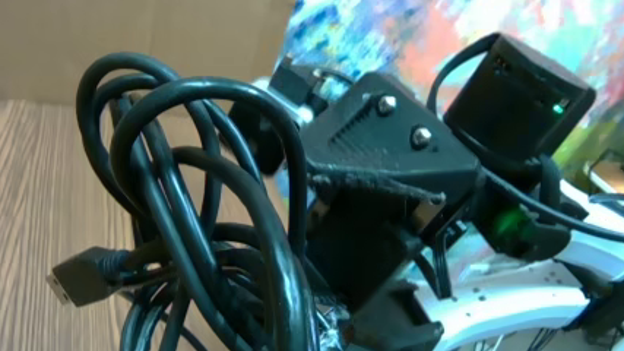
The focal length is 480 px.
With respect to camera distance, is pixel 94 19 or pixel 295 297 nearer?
pixel 295 297

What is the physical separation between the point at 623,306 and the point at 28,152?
748 millimetres

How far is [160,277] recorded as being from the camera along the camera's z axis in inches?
5.33

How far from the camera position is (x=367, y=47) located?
0.914 m

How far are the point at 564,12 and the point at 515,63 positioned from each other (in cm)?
89.0

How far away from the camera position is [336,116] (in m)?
0.187

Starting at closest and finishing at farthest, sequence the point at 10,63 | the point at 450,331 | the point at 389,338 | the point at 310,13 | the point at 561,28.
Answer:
the point at 389,338, the point at 450,331, the point at 10,63, the point at 310,13, the point at 561,28

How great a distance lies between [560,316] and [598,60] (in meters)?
0.863

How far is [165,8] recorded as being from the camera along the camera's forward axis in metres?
0.729

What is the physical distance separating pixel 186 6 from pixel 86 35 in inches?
6.06

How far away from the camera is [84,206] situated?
609 mm

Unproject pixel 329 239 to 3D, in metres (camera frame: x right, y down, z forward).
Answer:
(0.009, 0.034, 0.250)

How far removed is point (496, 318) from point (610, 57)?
951mm

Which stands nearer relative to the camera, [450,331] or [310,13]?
[450,331]

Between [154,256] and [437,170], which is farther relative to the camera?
[437,170]

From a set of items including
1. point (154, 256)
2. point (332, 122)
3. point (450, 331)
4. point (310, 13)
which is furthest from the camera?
point (310, 13)

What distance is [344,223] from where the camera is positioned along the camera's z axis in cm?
24.3

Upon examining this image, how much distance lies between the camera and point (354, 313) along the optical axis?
0.795 ft

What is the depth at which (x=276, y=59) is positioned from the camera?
84.5 centimetres

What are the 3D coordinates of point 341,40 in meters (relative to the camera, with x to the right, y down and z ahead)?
(0.054, -0.247, 0.886)

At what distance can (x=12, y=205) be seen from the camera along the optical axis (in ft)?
1.881

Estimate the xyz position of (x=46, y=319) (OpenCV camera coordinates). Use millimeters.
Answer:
(-271, 147, 472)

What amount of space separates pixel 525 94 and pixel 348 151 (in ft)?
0.455
